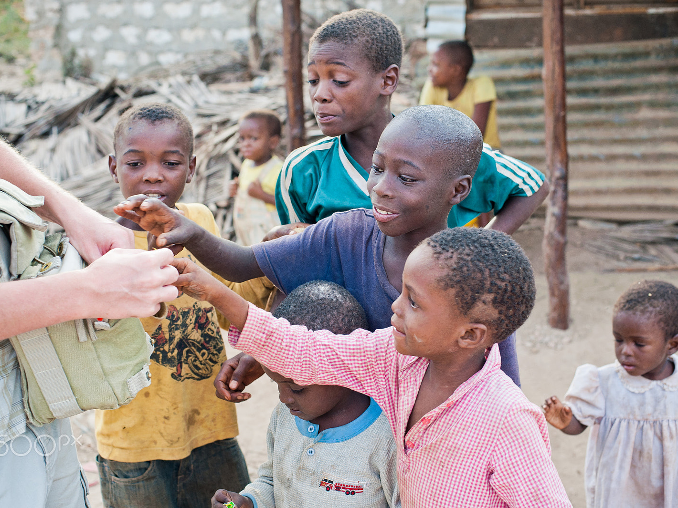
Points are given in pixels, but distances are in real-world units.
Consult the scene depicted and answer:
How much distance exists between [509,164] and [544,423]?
40.9 inches

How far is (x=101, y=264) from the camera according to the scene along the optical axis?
123 cm

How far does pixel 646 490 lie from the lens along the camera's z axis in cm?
242

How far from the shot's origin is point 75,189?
22.3 ft

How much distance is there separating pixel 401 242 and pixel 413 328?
0.40 m

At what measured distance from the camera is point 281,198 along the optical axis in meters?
2.21

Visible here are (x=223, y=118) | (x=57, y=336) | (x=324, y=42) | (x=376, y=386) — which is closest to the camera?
(x=57, y=336)

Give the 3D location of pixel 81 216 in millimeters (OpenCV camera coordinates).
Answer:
(-632, -93, 1472)

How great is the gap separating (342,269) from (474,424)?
61 centimetres

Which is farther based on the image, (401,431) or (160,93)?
(160,93)

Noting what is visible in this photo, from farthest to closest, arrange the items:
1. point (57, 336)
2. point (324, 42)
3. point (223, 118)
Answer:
point (223, 118), point (324, 42), point (57, 336)

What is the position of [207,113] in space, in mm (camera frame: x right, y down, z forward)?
(-1583, -1689, 7198)

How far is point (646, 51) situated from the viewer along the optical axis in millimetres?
5775

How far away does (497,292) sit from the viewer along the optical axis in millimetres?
1382

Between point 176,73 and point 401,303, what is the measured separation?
25.6 ft

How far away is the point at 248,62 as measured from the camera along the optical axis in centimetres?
869

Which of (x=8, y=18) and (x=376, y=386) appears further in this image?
(x=8, y=18)

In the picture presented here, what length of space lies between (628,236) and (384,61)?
4.53m

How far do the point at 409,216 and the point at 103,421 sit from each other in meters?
1.24

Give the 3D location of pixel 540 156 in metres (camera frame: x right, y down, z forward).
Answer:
(2.12, -1.03, 6.25)

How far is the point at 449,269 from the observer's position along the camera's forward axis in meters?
1.37

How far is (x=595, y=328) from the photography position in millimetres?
4630
